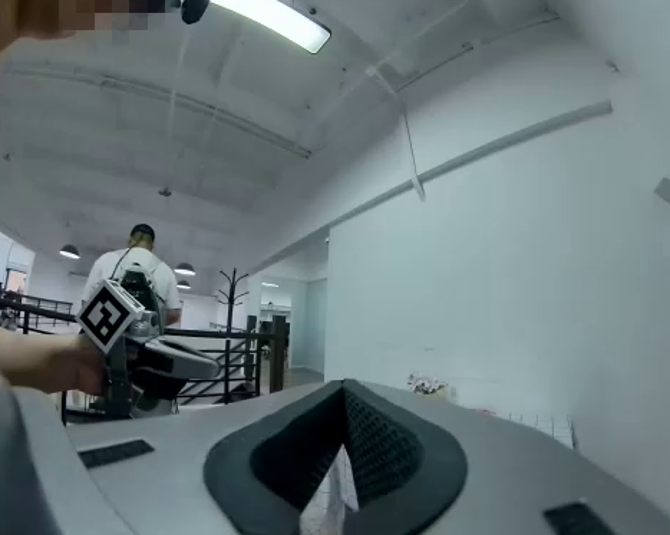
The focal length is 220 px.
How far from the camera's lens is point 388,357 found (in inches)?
52.81

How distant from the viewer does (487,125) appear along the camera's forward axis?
998 millimetres

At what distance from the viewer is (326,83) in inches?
74.62

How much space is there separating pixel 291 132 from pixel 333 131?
0.55 meters

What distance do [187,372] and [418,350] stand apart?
4.042 feet

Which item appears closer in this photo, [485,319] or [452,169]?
[485,319]

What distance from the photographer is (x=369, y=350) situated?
1.49 m

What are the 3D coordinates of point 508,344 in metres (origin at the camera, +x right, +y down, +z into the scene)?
(0.810, 0.360, 0.803)

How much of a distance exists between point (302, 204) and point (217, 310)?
3.60 meters

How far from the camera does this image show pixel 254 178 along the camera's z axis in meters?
3.62

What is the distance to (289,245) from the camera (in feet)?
9.25

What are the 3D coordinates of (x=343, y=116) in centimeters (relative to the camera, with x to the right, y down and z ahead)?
(8.6, -173.6, 220.7)

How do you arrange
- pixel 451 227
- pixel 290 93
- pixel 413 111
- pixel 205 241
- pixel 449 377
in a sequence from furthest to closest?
pixel 205 241 → pixel 290 93 → pixel 413 111 → pixel 451 227 → pixel 449 377

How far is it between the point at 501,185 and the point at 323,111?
210.3 cm

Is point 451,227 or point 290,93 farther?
point 290,93

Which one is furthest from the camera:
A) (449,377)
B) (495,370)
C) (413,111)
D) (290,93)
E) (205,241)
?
(205,241)

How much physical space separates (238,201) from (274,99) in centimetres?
256.4

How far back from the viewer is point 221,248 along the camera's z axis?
5.20 metres

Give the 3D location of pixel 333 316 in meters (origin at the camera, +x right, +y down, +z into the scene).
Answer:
(-0.014, 0.436, 1.893)

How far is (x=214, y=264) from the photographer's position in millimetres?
5016

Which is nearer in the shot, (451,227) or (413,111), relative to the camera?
(451,227)

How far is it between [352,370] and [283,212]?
249.5 centimetres

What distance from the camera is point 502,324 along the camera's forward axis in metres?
0.85
